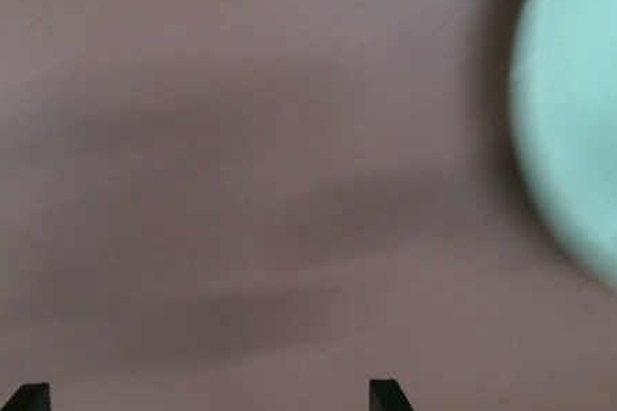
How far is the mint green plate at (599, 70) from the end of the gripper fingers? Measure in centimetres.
About 18.2 centimetres.
